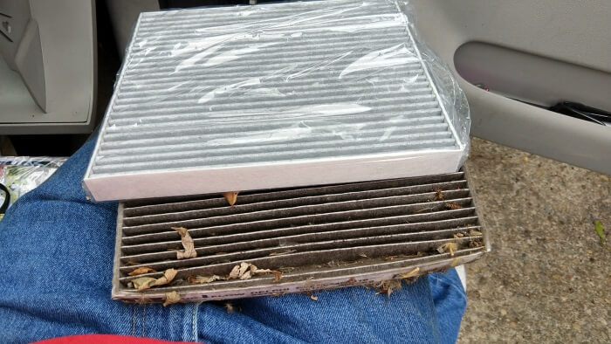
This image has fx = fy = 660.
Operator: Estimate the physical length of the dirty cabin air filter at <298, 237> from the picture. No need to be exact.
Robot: about 22 cm
